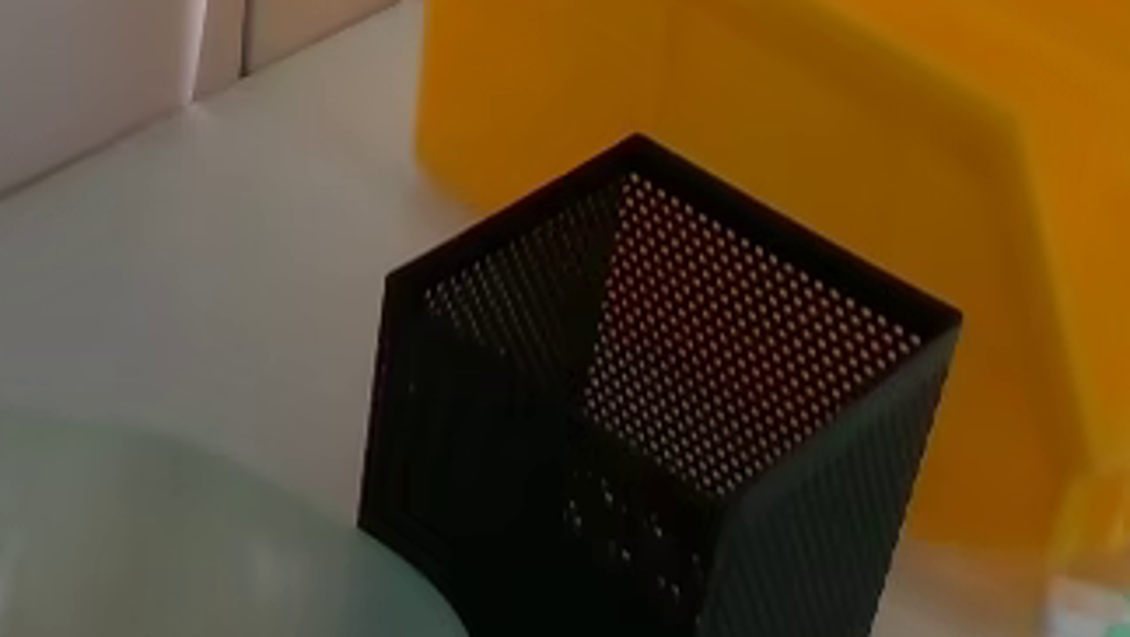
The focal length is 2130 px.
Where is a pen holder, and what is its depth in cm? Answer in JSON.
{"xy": [655, 404], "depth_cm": 41.9}
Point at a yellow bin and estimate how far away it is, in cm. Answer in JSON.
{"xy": [1075, 64], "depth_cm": 53.2}
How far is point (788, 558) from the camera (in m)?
0.35
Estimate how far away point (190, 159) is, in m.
0.58
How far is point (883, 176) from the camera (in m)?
0.43
